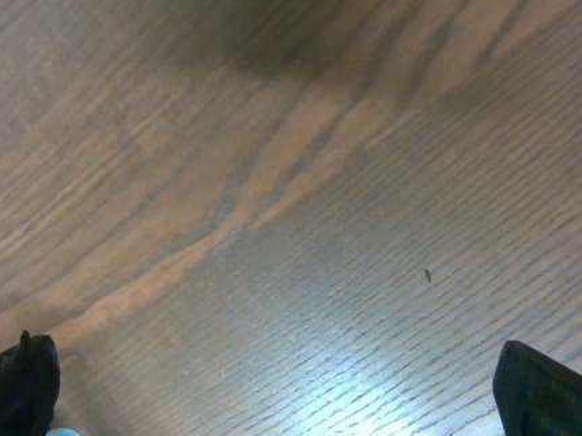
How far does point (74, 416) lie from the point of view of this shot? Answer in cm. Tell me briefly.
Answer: In this image, the depth of point (74, 416) is roughly 27.3 cm.
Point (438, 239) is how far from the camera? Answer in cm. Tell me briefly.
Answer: In this image, the depth of point (438, 239) is roughly 23.1 cm.
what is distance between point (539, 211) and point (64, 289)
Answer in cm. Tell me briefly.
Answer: The distance separating point (539, 211) and point (64, 289) is roughly 27.2 cm.
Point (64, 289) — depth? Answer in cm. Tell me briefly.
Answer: Looking through the camera, point (64, 289) is about 26.8 cm away.
